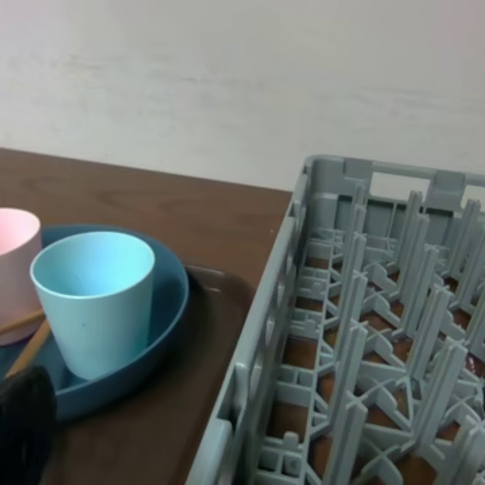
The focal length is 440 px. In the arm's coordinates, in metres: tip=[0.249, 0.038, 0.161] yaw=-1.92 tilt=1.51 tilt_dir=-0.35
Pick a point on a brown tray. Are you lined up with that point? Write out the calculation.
Brown tray: at (131, 443)
Where the gripper would land, going straight down: below the image
Offset right in the image ≈ -0.073 m
Offset up in the image ≈ 0.111 m
Image right, in the arm's axes = (cos(yaw), sin(yaw)) = (cos(-1.92), sin(-1.92)) = (-0.342, -0.940)
Image up, in the arm's axes = (-sin(yaw), cos(yaw)) = (0.940, -0.342)
Move = offset right · image right + offset up · image up = -0.073 · (-0.342, -0.940) + 0.111 · (0.940, -0.342) = (0.129, 0.031) m
Goal = tip + move = (0.249, 0.038) + (0.129, 0.031) = (0.378, 0.069) m
Distance to move = √(0.129² + 0.031²) = 0.133 m
Lined up (within 0.02 m)? 0.133 ≥ 0.02, so no
